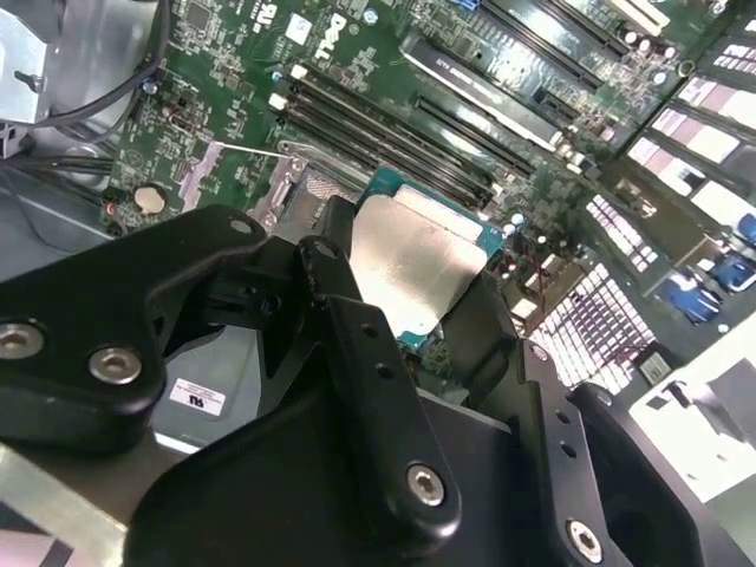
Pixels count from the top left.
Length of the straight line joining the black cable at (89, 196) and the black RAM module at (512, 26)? approx 31.1cm
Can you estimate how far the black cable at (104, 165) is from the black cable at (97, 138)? I'd say 1.9cm.
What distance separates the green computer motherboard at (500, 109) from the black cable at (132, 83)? They're about 19.8cm apart.
